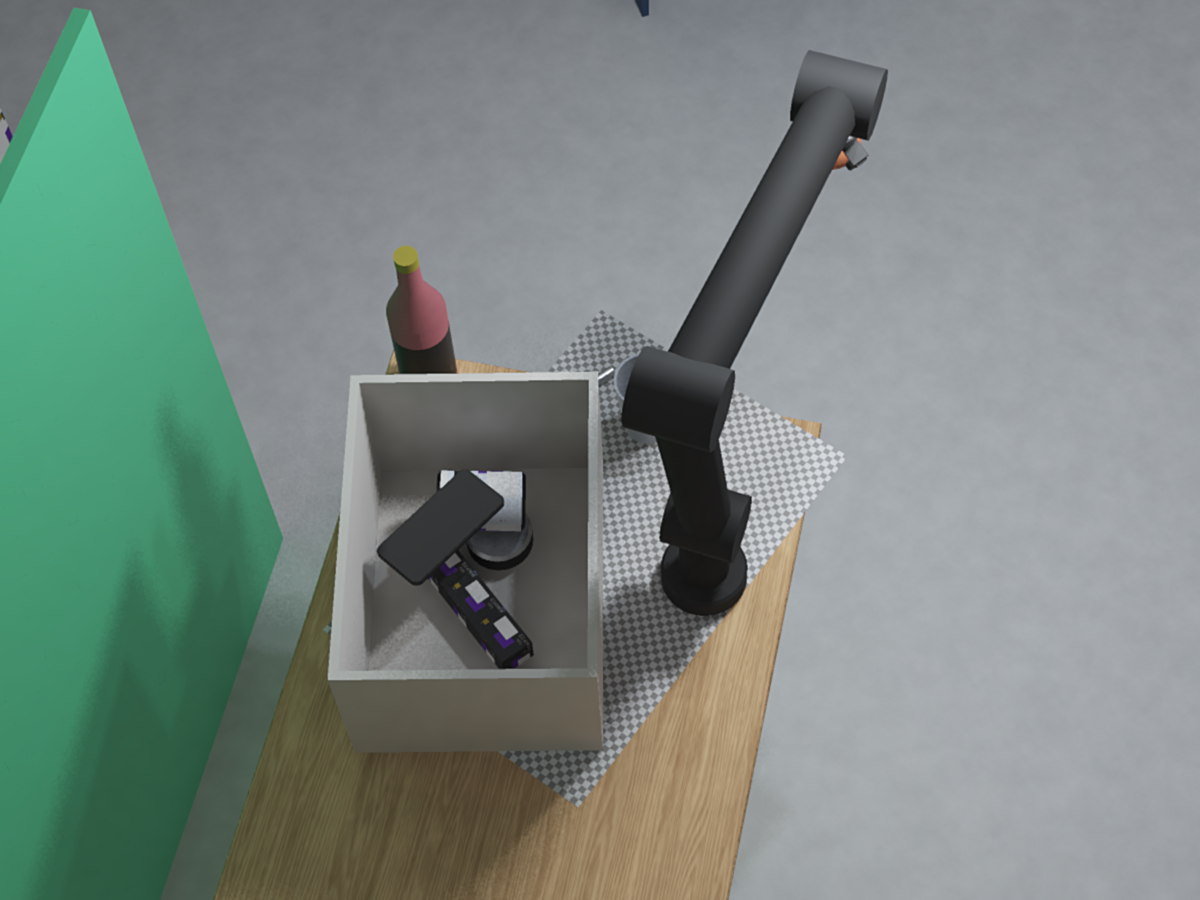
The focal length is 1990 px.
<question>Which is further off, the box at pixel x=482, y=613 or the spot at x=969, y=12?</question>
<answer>spot at x=969, y=12</answer>
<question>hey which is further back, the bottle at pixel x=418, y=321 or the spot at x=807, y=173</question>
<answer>bottle at pixel x=418, y=321</answer>
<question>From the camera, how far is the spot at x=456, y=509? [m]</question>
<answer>2.42</answer>
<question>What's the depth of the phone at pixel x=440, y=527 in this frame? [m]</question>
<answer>2.40</answer>
